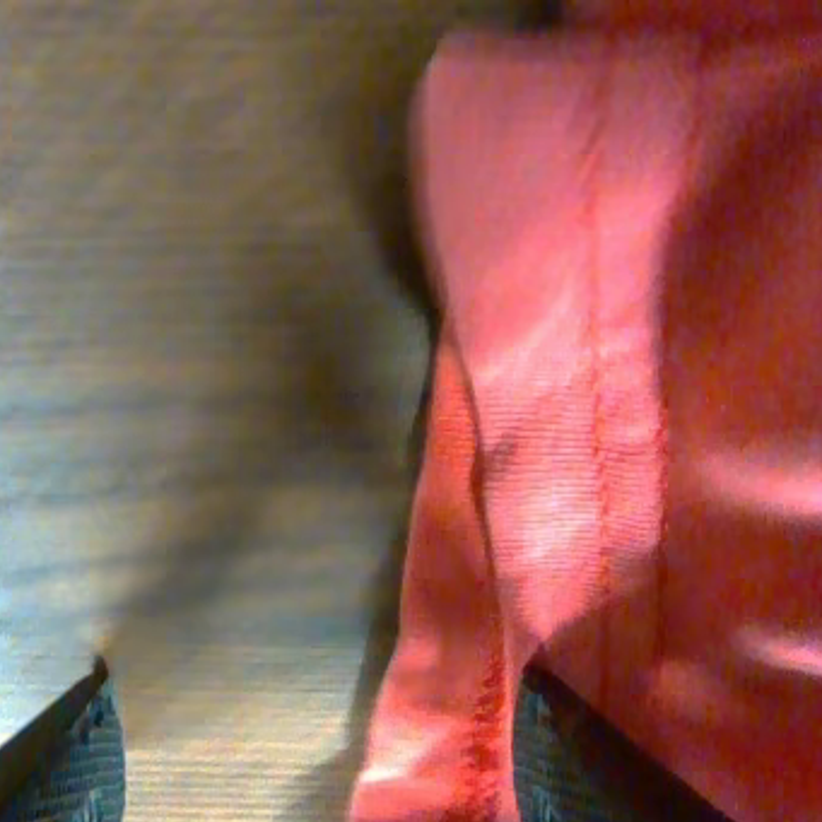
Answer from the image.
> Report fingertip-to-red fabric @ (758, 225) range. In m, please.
0.07
